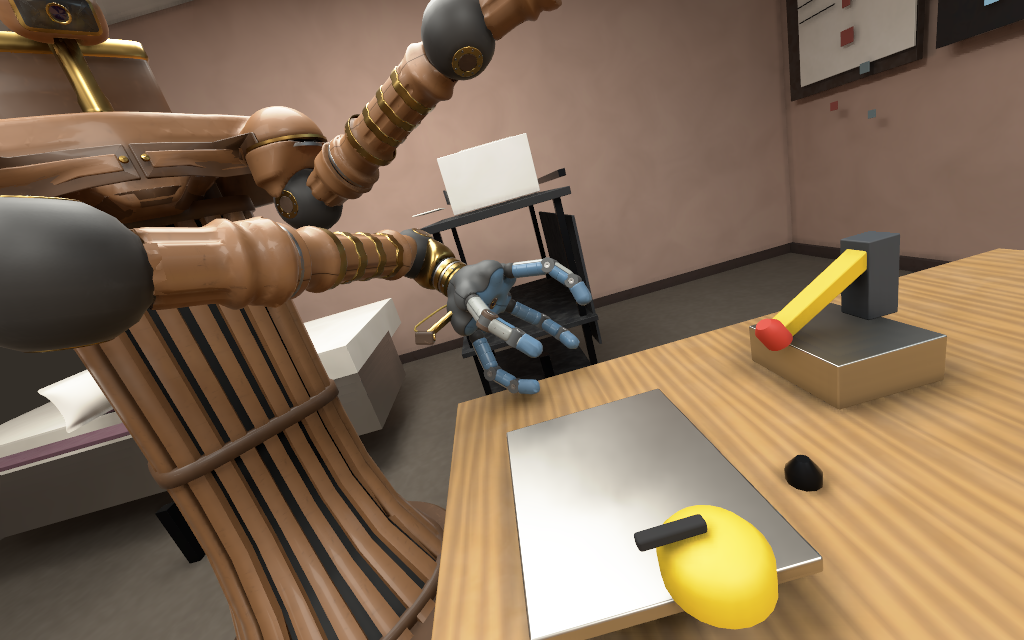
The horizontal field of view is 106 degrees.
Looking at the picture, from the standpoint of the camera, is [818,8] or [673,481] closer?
[673,481]

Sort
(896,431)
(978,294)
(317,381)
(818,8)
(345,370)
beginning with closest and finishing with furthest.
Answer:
(896,431)
(978,294)
(317,381)
(345,370)
(818,8)

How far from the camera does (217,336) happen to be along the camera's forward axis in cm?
77.4

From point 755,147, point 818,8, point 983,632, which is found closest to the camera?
point 983,632

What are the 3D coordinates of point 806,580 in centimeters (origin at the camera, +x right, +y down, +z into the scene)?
(19.4, 17.1, 25.4)

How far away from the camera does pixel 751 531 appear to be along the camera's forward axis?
212 mm

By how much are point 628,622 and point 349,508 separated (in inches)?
35.43

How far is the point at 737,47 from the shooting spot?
9.338 feet

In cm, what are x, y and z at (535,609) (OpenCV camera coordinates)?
(1.5, 18.3, 24.4)

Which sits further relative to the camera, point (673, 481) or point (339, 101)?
point (339, 101)

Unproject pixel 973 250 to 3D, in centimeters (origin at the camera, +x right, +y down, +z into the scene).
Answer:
(247.9, -37.3, 207.6)

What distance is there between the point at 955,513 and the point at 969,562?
0.040 m

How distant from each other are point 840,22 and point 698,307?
1874 millimetres

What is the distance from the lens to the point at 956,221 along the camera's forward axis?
211.4cm

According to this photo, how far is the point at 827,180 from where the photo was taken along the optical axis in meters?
2.814

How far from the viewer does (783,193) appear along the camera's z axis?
3.182m

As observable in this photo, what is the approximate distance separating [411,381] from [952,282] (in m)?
2.778

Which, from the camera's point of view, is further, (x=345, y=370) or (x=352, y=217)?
(x=352, y=217)

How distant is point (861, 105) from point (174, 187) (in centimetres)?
347.7

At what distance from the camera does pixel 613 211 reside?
311.6 cm

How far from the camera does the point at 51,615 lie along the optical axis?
5.221 feet

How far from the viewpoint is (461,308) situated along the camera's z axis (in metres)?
0.535

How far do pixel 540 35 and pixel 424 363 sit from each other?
2.583 meters
